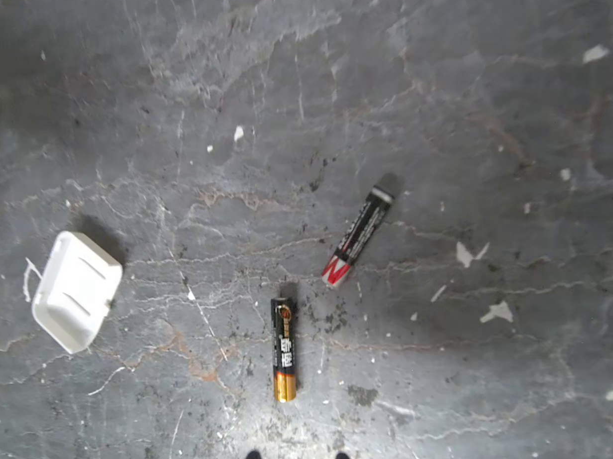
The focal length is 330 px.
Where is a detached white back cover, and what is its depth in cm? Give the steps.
Pixel: (75, 289)
Endpoints: (55, 340), (95, 243)
Size in the image = √((95 - 55)² + (340 - 243)²) = 105 px
True size ≈ 5.8 cm
Distance = focal length × true size / size in the image = 330 × 5.8 / 105 = 18.2 cm
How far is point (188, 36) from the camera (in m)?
0.163
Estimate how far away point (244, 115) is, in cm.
15.7
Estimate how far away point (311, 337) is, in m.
0.154
